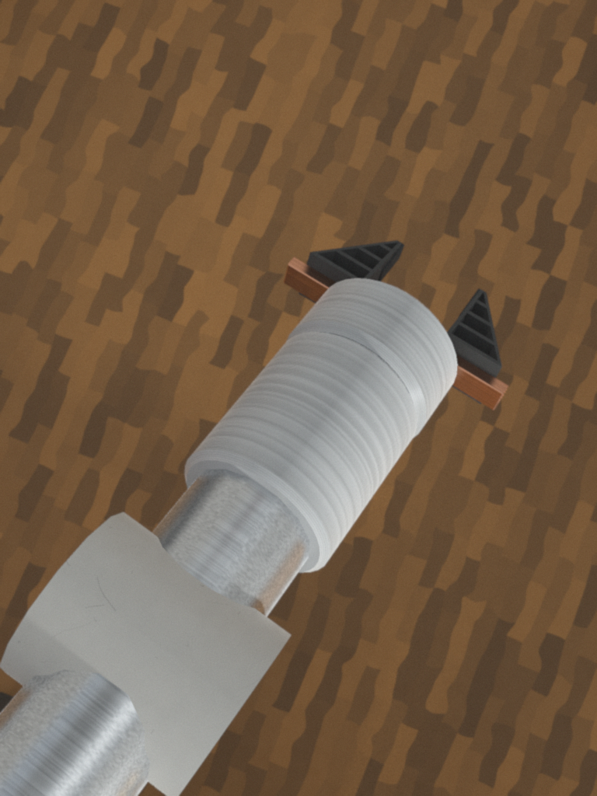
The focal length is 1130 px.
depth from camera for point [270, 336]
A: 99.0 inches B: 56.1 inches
B
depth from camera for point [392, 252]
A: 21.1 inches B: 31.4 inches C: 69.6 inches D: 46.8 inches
A
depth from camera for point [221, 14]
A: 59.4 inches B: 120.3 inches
A
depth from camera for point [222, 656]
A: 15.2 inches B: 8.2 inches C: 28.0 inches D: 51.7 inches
A
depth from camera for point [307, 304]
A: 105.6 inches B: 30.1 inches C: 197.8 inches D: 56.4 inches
D
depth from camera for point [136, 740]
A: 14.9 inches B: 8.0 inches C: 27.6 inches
A
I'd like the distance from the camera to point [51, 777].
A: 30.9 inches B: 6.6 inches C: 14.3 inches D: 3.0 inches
C
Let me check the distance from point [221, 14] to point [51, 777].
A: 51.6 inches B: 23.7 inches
A
